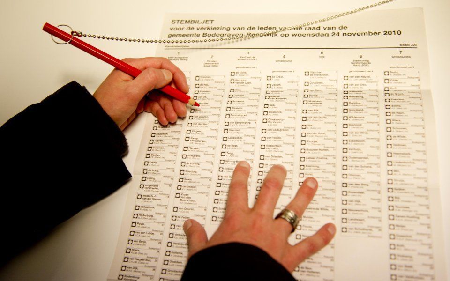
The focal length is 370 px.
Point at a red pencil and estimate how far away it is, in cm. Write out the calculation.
Location: (114, 61)
Edges: (43, 25), (198, 106)
Span in the image = sqrt((198 - 43)^2 + (106 - 25)^2) = 175 px
Actual span ≈ 16.0 cm
Distance = focal length * actual span / span in the image = 370 * 16.0 / 175 = 33.8 cm
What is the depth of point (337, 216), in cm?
29.6
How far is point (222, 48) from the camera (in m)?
0.370
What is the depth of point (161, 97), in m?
0.354
